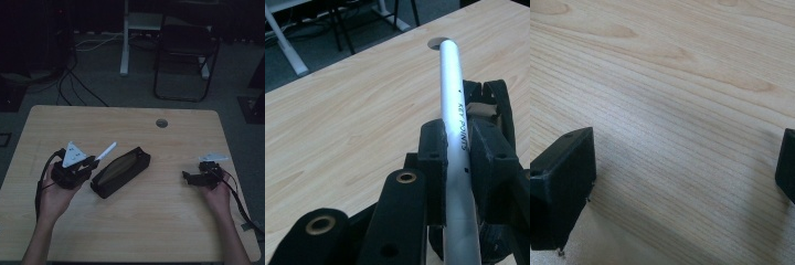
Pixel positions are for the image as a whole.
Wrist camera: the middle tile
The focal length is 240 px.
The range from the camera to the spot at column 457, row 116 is 4.8in.
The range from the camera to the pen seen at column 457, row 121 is 4.7in.
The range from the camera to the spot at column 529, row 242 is 2.5in.
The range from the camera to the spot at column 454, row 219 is 3.4in.
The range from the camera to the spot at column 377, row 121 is 14.1in.
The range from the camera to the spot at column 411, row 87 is 15.5in.
